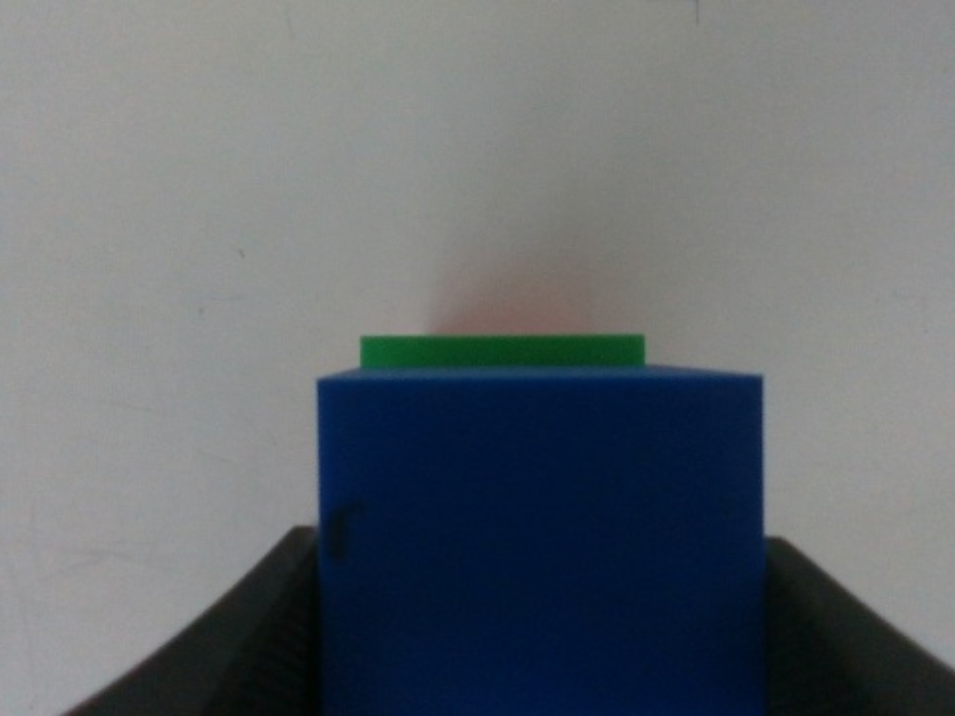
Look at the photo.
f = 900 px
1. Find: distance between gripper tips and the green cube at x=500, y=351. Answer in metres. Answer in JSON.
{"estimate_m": 0.136}
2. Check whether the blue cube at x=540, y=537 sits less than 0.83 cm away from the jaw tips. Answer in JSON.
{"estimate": false}
